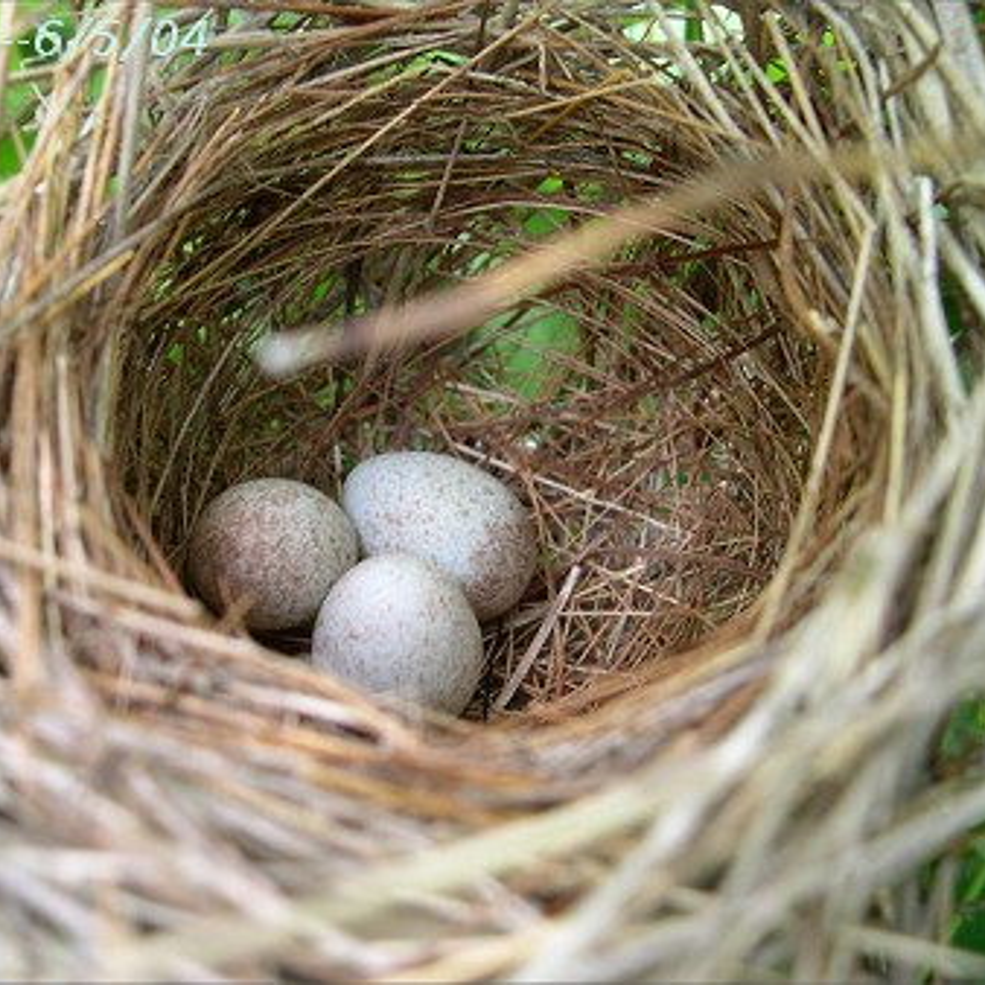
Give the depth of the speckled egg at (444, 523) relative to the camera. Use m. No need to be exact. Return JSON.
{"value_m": 0.25}
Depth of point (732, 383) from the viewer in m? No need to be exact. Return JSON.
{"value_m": 0.25}
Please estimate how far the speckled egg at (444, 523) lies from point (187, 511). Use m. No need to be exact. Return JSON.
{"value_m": 0.03}
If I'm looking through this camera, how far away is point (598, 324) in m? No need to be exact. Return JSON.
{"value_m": 0.26}
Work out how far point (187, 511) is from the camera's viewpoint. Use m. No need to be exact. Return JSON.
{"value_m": 0.25}
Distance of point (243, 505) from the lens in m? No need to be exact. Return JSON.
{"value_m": 0.24}
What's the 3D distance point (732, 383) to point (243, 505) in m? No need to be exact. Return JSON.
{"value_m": 0.06}
